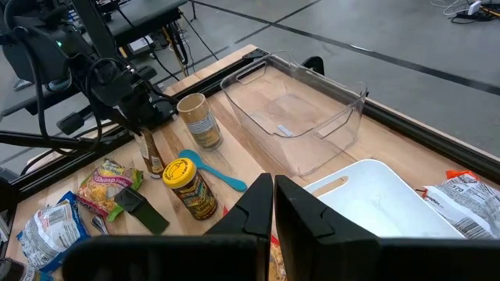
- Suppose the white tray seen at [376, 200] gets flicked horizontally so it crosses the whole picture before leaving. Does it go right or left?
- left
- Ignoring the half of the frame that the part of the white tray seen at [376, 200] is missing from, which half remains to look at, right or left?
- right
